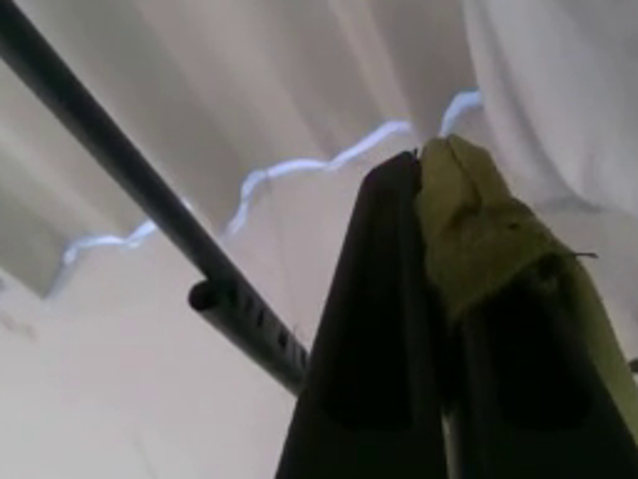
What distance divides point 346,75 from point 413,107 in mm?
131

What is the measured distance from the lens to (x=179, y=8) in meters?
1.190

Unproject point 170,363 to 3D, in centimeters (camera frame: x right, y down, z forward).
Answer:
(-26.3, 22.2, 146.6)

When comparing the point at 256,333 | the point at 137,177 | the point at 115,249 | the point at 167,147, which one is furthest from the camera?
the point at 115,249

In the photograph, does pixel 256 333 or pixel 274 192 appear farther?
pixel 274 192

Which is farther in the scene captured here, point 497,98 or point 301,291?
point 301,291

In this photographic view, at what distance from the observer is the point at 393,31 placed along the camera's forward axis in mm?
1265

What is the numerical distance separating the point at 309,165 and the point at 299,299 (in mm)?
282

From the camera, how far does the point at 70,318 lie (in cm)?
158.9

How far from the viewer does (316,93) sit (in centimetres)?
141.1

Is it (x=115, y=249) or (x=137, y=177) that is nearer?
(x=137, y=177)

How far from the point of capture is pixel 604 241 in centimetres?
130.5

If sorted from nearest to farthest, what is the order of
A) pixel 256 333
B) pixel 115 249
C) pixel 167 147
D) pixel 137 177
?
1. pixel 137 177
2. pixel 256 333
3. pixel 167 147
4. pixel 115 249

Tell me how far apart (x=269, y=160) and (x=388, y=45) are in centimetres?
38.3

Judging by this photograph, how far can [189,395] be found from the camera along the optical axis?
4.665ft

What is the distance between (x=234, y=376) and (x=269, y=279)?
0.611 feet

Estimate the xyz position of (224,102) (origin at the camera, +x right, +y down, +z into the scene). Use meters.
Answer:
(-0.161, -0.236, 1.396)

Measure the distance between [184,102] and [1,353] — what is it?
64.5 centimetres

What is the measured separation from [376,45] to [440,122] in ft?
0.857

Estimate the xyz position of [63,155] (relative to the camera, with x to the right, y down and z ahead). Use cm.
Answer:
(-43.5, -14.4, 139.1)

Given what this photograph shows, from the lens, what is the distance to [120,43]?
1199 millimetres

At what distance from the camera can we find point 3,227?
151.2cm

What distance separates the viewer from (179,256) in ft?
5.180
